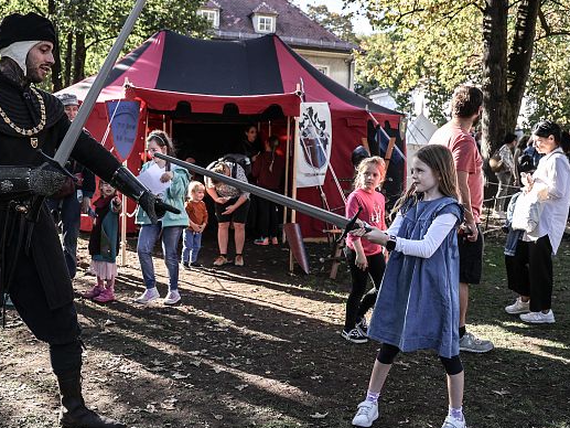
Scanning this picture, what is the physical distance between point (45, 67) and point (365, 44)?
92.8 feet

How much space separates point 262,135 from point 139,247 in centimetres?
578

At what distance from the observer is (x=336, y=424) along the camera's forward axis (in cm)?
383

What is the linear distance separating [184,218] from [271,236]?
4142mm

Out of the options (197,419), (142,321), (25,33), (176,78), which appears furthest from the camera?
(176,78)

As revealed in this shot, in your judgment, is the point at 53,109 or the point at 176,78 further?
the point at 176,78

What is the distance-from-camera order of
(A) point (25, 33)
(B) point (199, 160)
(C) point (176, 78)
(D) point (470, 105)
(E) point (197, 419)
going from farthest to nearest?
(B) point (199, 160) > (C) point (176, 78) > (D) point (470, 105) > (E) point (197, 419) > (A) point (25, 33)

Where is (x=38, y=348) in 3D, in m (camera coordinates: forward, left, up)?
(4.98, 1.80, -0.98)

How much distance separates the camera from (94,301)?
6525mm

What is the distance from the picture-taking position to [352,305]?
17.8 feet

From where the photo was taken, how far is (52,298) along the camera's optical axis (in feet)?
10.6

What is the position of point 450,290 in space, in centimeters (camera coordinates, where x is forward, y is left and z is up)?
(360, -85, -40)

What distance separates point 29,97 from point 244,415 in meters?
2.07

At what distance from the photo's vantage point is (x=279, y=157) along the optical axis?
10941 millimetres

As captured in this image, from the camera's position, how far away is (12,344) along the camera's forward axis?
504cm

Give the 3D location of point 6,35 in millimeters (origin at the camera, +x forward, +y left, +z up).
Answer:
(3217, 1313, 838)

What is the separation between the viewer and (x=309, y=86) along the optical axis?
10535 mm

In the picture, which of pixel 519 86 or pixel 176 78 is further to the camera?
pixel 519 86

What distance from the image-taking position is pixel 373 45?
2881 cm

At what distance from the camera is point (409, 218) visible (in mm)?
3742

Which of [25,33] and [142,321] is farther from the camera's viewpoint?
[142,321]

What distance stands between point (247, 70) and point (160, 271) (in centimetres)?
378

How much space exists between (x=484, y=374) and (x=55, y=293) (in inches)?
121
